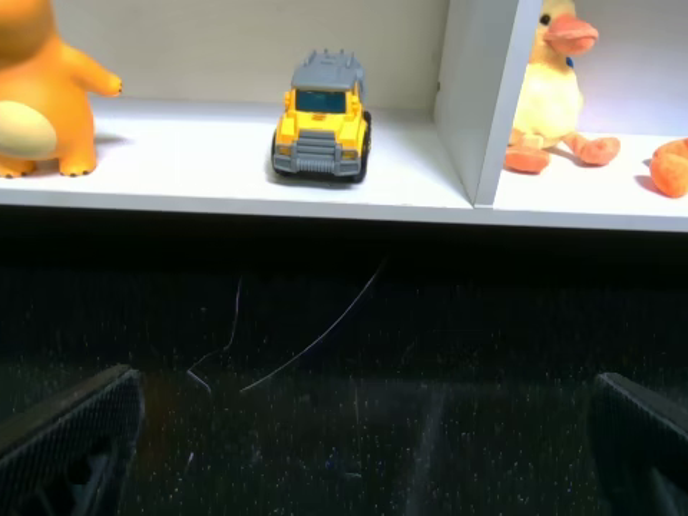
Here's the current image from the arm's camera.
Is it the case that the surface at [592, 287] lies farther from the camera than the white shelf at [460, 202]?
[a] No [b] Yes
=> b
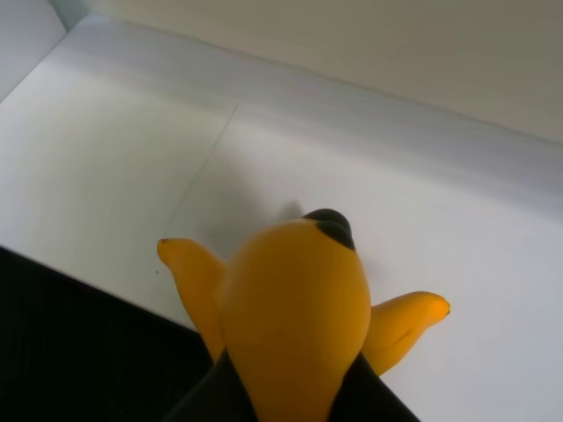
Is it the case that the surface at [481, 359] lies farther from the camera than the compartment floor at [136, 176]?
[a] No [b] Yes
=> a
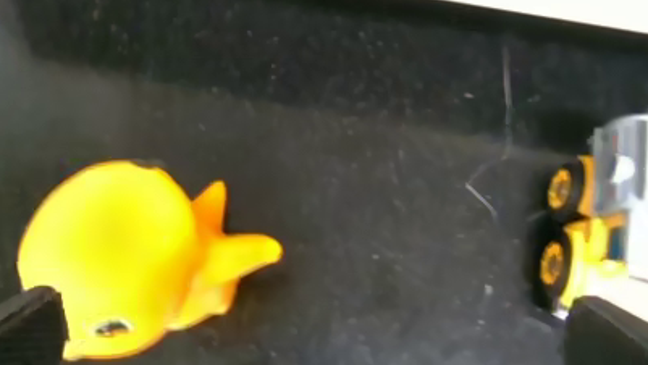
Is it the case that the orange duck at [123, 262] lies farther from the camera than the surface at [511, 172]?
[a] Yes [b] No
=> b
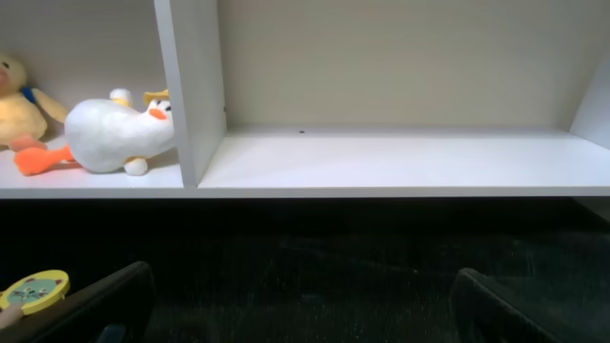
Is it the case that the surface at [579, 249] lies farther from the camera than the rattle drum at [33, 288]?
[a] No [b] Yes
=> b
